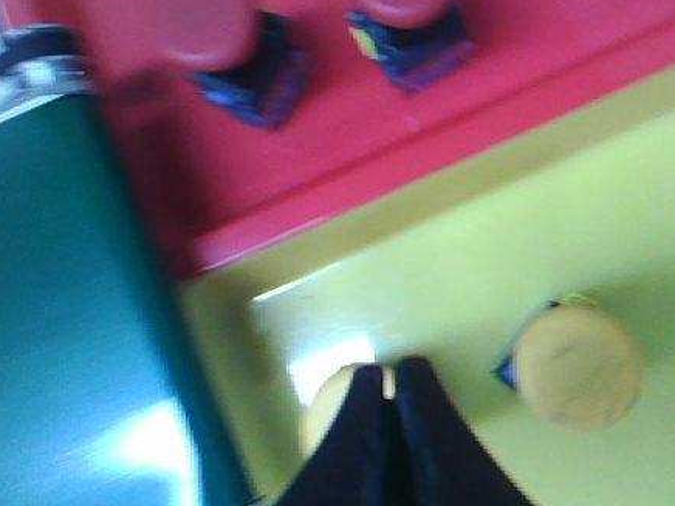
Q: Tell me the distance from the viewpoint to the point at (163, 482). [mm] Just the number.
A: 250
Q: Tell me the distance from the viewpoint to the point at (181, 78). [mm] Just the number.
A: 333
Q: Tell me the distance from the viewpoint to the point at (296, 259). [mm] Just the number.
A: 307
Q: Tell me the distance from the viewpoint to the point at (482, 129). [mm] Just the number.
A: 284
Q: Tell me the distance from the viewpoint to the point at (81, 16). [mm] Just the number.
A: 339
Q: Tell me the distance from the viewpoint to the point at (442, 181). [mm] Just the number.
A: 292
